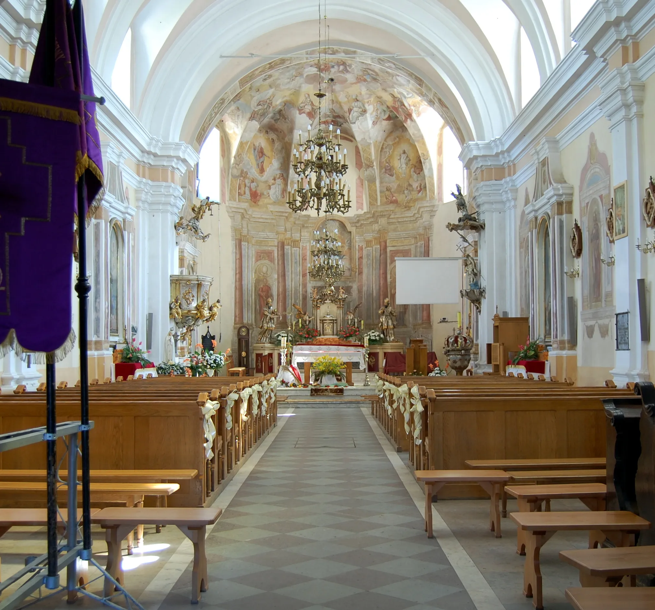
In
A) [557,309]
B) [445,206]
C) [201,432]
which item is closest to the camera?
[201,432]

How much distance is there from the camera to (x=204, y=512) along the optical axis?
12.3 feet

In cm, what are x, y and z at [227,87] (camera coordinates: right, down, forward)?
(-268, -584, 1886)

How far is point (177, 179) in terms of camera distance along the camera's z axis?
56.7ft

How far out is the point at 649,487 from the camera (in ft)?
11.5

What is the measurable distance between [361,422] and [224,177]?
13.6 metres

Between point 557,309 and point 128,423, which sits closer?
point 128,423

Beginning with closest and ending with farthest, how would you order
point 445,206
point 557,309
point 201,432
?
point 201,432 < point 557,309 < point 445,206

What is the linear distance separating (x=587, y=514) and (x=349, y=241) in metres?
22.6

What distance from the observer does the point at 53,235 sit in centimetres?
267

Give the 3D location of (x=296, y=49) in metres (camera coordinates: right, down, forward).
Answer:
(-0.84, -7.01, 19.30)

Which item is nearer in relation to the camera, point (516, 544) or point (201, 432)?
point (516, 544)

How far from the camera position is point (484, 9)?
1539cm

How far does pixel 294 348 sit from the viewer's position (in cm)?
2136

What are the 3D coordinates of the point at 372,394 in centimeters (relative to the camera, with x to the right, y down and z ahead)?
(102, 205, 1605)

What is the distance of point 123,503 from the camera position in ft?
14.0

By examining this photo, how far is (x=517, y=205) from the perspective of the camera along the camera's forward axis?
16641 millimetres

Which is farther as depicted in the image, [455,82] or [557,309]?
[455,82]

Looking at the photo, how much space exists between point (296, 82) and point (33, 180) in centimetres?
2066

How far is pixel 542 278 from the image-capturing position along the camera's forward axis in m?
14.1

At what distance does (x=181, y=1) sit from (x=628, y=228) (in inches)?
418

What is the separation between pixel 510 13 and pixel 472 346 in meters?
7.56

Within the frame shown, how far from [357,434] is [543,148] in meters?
6.81
